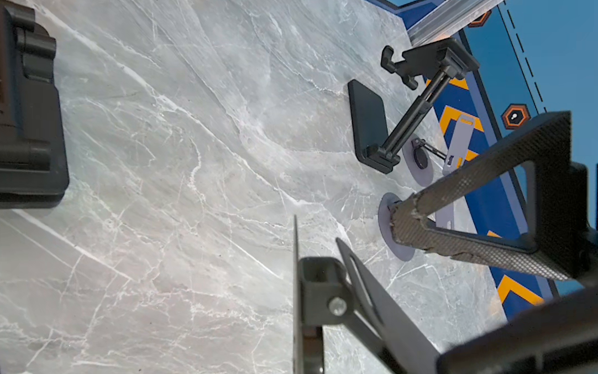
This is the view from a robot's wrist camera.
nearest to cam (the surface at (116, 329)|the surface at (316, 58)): the surface at (116, 329)
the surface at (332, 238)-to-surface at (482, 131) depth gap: 324 mm
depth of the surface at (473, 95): 717 mm
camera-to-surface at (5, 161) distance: 190 mm
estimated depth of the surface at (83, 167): 243 mm
